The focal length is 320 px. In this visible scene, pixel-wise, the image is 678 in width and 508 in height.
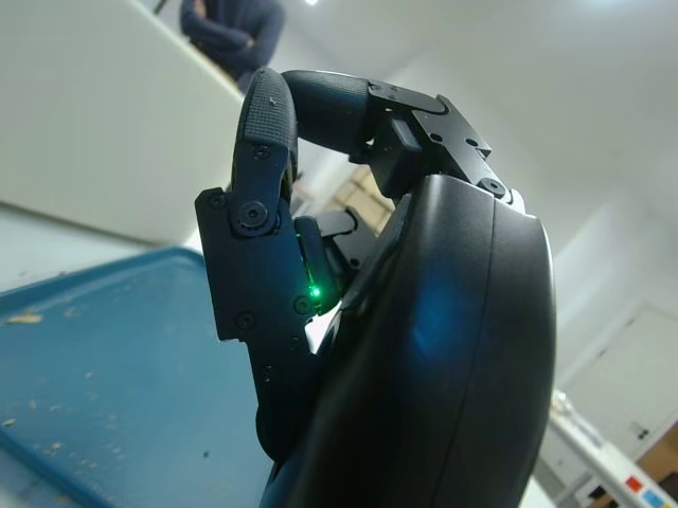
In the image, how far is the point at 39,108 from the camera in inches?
7.53

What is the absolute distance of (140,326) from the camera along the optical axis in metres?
0.205

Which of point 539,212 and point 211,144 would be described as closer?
point 211,144

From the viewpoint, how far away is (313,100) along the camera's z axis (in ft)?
0.323

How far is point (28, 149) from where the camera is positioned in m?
0.198

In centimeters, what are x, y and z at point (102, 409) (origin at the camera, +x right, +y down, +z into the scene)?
(-10.4, 7.4, 14.5)

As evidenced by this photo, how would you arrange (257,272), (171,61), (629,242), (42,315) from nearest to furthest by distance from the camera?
(257,272) < (42,315) < (171,61) < (629,242)

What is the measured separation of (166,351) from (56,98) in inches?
6.81

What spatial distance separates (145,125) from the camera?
0.798ft

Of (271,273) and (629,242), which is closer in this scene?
(271,273)

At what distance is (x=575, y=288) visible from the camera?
3573 millimetres

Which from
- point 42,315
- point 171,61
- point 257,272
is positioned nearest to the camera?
point 257,272

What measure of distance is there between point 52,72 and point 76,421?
197 mm

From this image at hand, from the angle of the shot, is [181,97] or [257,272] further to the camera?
[181,97]

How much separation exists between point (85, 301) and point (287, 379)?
185mm

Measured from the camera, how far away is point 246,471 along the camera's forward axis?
16.8 cm

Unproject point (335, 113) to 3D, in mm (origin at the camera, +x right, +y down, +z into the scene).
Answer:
(3, -43, 101)

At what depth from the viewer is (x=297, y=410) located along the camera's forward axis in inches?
2.68

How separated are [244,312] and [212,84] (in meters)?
0.256

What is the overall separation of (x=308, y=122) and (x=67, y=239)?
0.742 ft

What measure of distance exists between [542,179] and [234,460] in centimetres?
428.6

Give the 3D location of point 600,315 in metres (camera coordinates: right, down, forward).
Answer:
(3.094, 0.766, 3.565)

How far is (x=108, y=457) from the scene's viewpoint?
13.0 centimetres
